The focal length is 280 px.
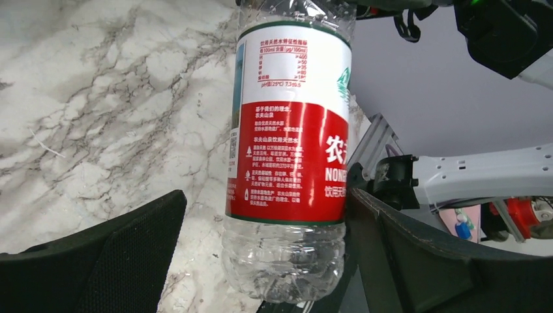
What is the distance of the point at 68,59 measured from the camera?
323 millimetres

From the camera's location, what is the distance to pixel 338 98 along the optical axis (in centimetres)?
13.2

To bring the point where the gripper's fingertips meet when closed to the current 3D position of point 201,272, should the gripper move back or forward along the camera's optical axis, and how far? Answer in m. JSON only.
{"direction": "forward", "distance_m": 0.193}

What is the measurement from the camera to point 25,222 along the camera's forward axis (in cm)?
25.8

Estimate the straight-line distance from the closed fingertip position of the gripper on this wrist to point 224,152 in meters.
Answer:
0.280

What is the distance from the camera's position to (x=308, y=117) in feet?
0.403

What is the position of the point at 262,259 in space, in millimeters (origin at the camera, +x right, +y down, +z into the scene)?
(-7, 42, 120)

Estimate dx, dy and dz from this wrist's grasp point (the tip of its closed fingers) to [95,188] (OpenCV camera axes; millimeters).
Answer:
(-189, 12, 151)

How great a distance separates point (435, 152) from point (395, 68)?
0.250 meters

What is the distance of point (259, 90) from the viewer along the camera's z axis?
0.125 metres

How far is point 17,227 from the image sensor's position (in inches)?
9.97

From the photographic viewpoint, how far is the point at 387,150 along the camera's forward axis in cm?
72.6

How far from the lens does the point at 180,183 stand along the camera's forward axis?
36.0 centimetres

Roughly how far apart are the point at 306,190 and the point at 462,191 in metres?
0.372

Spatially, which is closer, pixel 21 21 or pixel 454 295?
pixel 454 295

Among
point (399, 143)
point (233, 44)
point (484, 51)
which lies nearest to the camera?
point (484, 51)

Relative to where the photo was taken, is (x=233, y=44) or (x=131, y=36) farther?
(x=233, y=44)

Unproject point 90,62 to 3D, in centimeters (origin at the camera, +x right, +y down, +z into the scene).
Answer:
(-22.7, -11.7, 33.8)

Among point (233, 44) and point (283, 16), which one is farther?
point (233, 44)

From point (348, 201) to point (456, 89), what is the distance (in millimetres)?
621

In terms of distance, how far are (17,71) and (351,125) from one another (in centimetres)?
57.6

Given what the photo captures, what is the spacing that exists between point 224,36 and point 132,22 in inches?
5.95

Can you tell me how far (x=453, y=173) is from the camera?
1.308 feet

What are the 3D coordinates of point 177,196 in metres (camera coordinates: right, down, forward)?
(-0.050, 0.018, 0.140)

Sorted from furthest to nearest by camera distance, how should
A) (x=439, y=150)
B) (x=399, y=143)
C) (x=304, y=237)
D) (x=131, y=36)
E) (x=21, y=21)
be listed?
(x=399, y=143) → (x=439, y=150) → (x=131, y=36) → (x=21, y=21) → (x=304, y=237)

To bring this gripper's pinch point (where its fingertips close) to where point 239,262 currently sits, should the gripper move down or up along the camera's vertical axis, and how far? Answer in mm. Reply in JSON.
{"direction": "down", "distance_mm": 27}

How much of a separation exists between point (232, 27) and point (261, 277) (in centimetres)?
49.4
